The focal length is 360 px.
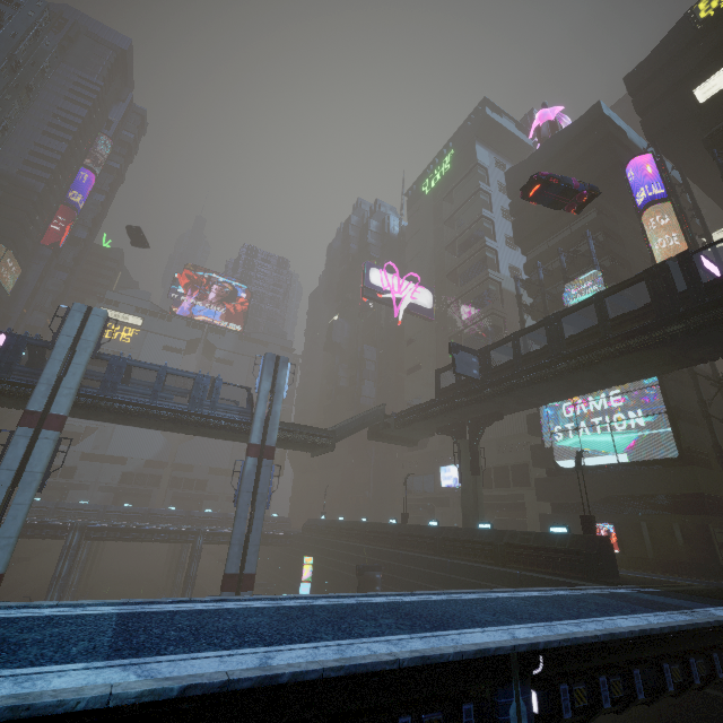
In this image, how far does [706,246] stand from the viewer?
1736cm

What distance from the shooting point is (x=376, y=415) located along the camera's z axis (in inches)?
1468

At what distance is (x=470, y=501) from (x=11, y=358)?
115ft

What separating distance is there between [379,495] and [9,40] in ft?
295

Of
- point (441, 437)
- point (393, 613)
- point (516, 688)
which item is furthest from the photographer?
point (441, 437)

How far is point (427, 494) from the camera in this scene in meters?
52.0

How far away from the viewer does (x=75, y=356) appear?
984 inches

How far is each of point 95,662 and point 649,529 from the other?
31567mm

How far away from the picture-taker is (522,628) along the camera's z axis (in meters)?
7.73

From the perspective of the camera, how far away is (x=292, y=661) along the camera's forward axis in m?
5.21

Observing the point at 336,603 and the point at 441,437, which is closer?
the point at 336,603

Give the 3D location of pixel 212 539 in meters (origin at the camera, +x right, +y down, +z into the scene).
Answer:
(-19.75, 23.66, 48.06)

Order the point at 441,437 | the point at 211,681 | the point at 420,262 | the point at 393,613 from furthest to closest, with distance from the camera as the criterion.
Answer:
the point at 420,262, the point at 441,437, the point at 393,613, the point at 211,681

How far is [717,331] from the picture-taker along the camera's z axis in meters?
17.0

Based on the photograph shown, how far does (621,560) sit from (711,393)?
15.4 metres

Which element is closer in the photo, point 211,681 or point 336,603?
point 211,681

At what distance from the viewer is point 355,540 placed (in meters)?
38.6

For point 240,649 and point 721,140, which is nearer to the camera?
point 240,649

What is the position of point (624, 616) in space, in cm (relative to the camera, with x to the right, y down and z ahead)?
(702, 680, 966)

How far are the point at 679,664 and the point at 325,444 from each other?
87.1 ft

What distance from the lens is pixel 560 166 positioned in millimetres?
39531

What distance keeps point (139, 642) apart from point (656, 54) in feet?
170

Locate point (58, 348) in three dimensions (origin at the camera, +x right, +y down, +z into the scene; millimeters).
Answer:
(-20701, -887, 24672)
